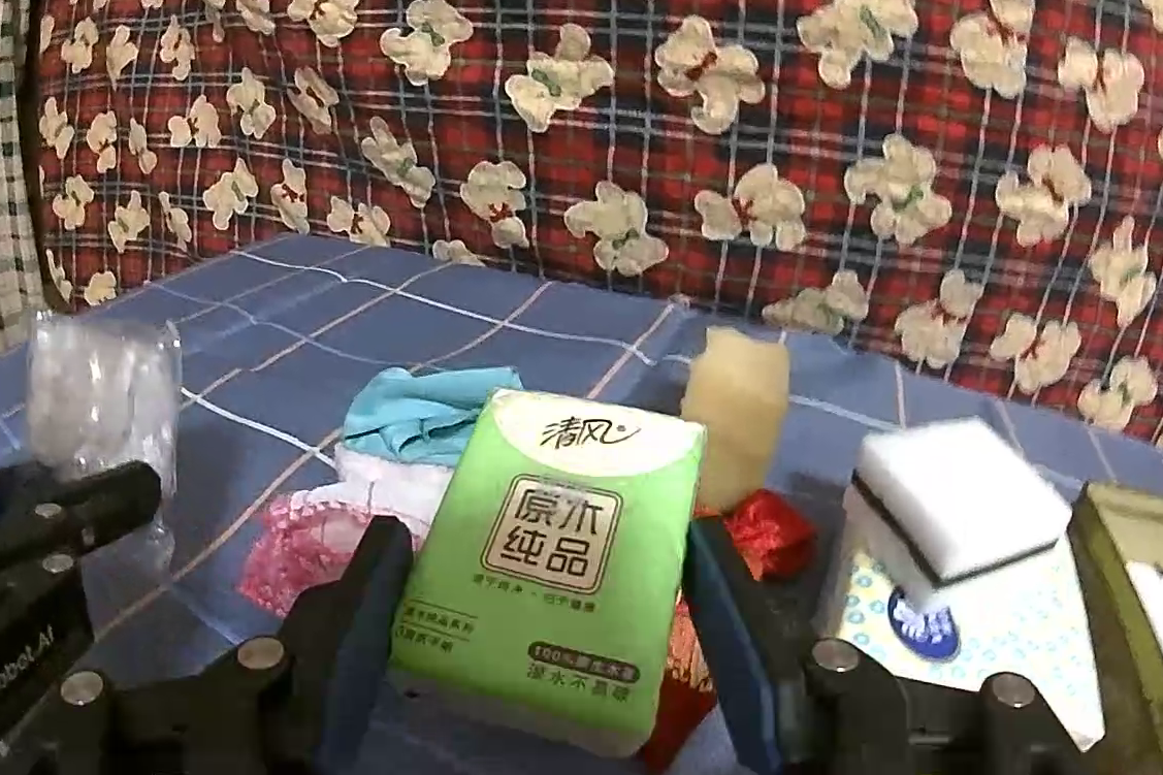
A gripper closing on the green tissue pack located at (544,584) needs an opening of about 46 millimetres.
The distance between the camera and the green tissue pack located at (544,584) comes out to 104 millimetres.
